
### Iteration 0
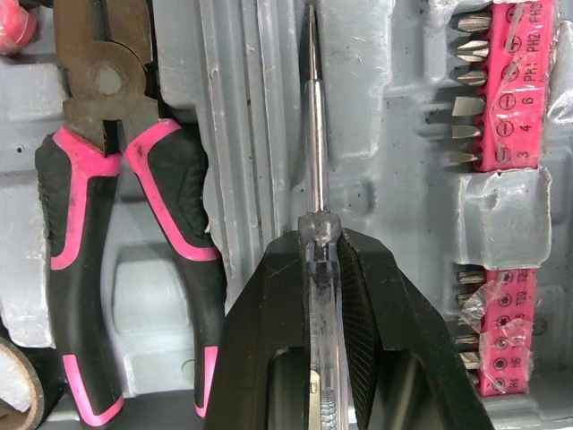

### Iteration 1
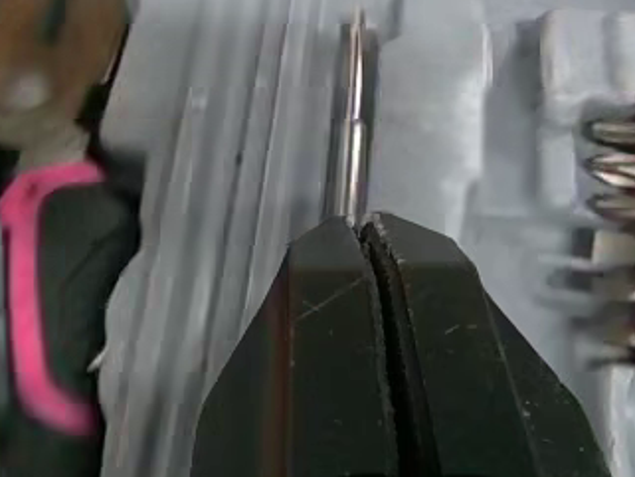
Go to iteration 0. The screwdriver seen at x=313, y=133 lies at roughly one hundred millimetres from the camera.
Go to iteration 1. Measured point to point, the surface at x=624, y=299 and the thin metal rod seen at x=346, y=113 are fifty-six millimetres apart.

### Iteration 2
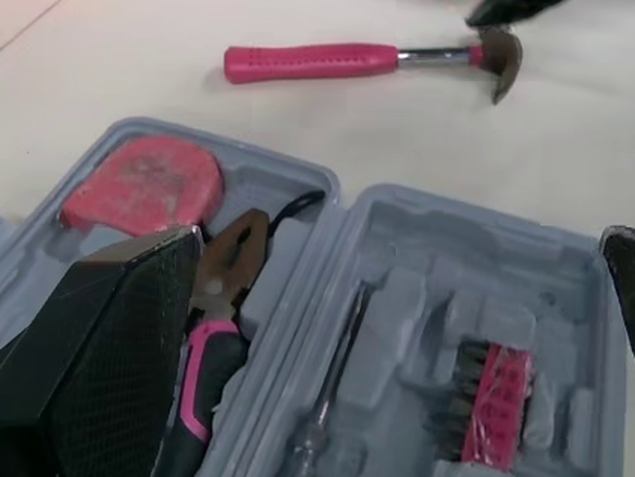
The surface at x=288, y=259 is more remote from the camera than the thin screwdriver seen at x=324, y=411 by thirty-seven millimetres.
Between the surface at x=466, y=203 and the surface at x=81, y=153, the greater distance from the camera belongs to the surface at x=81, y=153.
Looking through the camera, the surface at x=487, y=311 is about two hundred thirty-three millimetres away.
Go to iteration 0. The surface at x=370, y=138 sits one hundred four millimetres from the camera.
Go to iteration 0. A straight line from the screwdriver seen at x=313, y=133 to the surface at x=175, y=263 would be fifty-nine millimetres long.
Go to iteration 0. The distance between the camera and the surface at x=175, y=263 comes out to one hundred thirteen millimetres.
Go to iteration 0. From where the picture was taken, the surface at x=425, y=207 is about one hundred fourteen millimetres away.
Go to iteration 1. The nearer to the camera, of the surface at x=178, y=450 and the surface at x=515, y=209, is the surface at x=178, y=450.
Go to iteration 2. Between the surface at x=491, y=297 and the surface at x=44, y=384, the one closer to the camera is the surface at x=44, y=384.
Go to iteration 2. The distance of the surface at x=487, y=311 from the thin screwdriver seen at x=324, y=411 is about seventy-five millimetres.
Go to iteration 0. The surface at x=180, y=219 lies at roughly one hundred four millimetres from the camera.
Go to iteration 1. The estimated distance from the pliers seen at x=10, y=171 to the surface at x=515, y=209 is eighty-seven millimetres.
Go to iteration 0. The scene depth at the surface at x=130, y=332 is one hundred nineteen millimetres.
